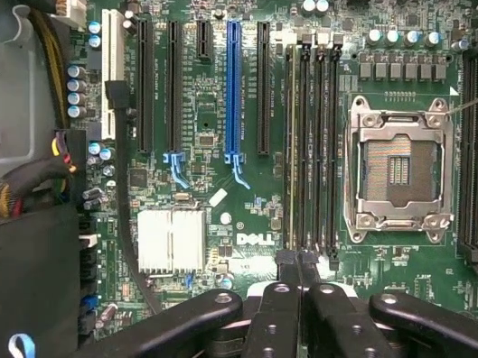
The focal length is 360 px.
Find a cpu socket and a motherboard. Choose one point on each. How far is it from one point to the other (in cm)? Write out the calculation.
Cpu socket: at (398, 168), depth ~ 25.0 cm
Motherboard: at (322, 166), depth ~ 24.9 cm
Gap across the image ~ 5.4 cm
Depth gap = 25.0 - 24.9 = 0.1 cm
Distance = sqrt(gap across the image**2 + depth gap**2) = sqrt(5.4**2 + 0.1**2) = 5.4 cm
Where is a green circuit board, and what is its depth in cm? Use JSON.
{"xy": [396, 261], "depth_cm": 25.4}
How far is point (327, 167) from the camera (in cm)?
24.9
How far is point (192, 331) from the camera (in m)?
0.087
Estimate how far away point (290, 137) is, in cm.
24.7
